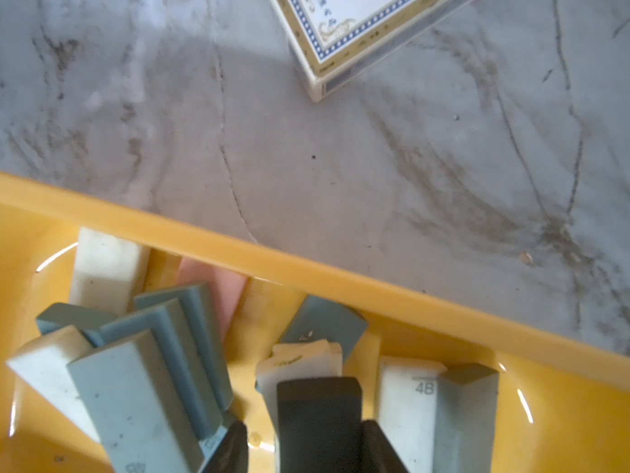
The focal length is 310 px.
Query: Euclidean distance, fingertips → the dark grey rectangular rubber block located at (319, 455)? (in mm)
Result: 8
